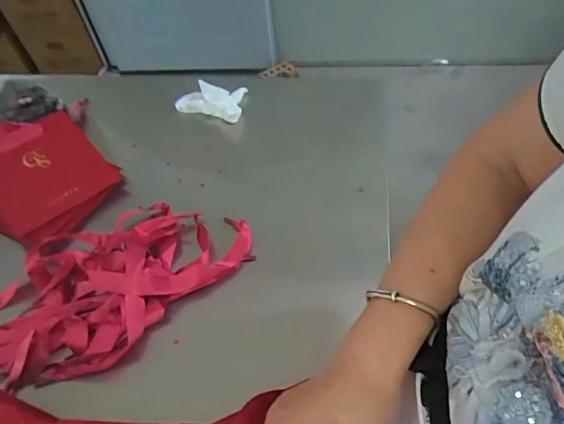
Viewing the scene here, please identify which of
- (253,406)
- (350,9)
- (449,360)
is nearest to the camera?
(449,360)

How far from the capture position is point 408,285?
0.315 m

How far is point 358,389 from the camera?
286 mm

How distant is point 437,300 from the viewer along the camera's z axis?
0.320m

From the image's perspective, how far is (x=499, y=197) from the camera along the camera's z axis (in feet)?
1.055

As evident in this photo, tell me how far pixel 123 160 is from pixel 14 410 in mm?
394

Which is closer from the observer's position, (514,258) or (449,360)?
(514,258)

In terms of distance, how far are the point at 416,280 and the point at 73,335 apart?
13.16 inches

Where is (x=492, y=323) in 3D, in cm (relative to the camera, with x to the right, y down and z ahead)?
(12.7, 6.7, 26.1)

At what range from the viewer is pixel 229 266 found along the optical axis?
487 mm

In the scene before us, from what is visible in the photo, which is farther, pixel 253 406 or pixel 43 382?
pixel 43 382

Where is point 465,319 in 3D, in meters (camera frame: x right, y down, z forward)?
(0.123, 0.072, 0.290)

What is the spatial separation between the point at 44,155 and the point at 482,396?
0.569 meters

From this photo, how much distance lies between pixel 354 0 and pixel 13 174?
18.14 inches

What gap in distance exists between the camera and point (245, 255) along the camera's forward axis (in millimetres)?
500

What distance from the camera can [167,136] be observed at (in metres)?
0.671

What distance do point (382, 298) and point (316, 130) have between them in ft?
1.258

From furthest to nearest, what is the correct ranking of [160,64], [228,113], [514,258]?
1. [160,64]
2. [228,113]
3. [514,258]

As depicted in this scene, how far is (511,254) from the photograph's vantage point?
21.5 cm

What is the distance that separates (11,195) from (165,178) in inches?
8.30

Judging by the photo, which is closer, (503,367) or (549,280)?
(549,280)

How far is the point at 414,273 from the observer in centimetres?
31.4

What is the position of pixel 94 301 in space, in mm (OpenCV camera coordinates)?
(-197, 94, 457)
